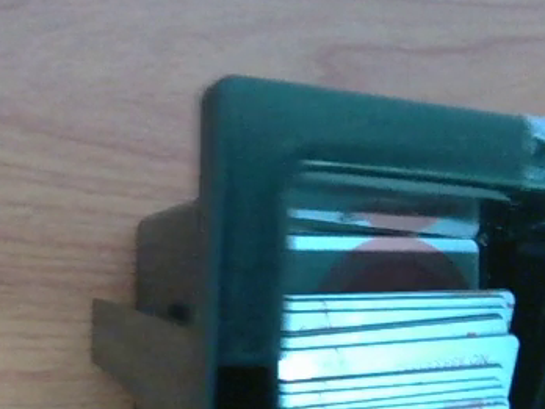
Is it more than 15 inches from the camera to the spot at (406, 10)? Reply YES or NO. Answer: NO.
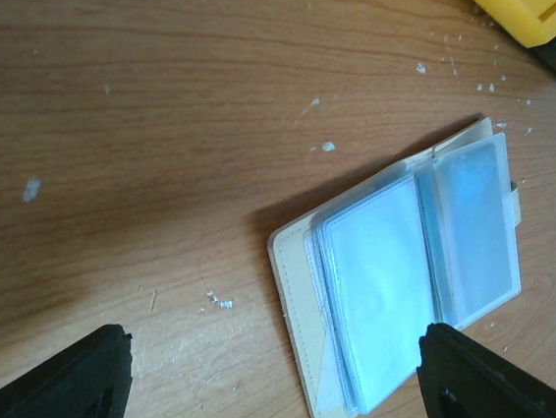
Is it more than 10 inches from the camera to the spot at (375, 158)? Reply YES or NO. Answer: NO.
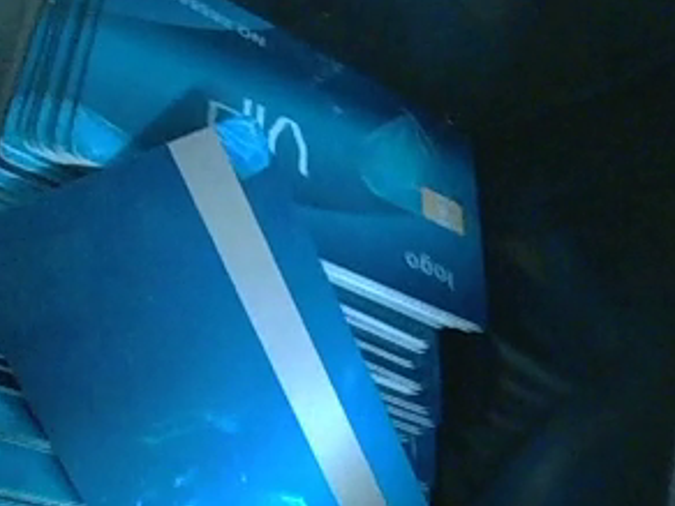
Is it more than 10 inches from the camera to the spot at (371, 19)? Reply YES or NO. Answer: NO.
